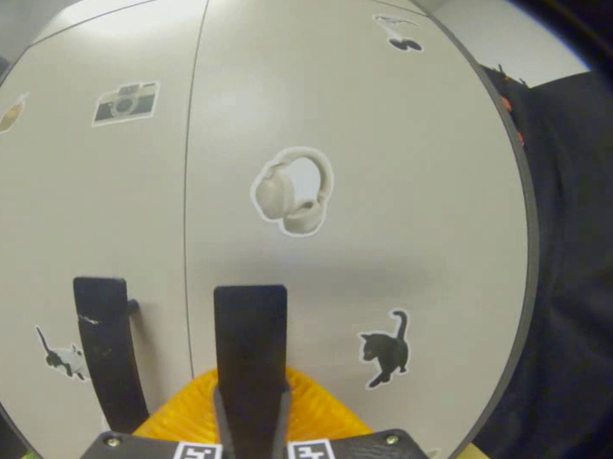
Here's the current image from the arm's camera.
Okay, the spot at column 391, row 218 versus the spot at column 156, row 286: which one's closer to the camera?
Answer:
spot at column 156, row 286
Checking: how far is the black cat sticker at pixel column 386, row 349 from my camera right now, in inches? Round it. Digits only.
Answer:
6
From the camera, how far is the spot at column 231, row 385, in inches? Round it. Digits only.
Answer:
4
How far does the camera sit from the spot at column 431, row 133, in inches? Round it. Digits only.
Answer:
7
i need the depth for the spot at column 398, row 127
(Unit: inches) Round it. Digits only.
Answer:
6
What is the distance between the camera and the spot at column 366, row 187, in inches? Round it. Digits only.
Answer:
6
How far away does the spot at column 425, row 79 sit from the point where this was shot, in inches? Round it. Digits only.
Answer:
7
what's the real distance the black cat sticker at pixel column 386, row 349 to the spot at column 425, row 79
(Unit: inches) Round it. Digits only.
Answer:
9
